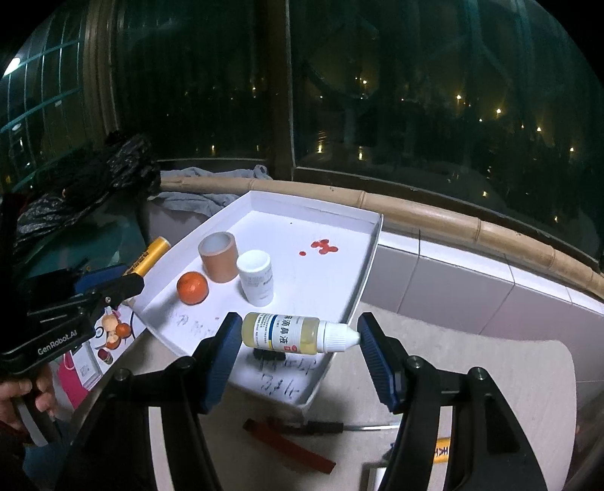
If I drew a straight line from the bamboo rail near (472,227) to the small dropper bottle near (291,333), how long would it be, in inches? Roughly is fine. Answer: 14
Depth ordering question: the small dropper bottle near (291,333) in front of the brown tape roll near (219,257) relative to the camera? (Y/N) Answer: Y.
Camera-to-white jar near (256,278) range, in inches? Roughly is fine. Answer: 9
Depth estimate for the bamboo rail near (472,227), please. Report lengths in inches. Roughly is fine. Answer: 12
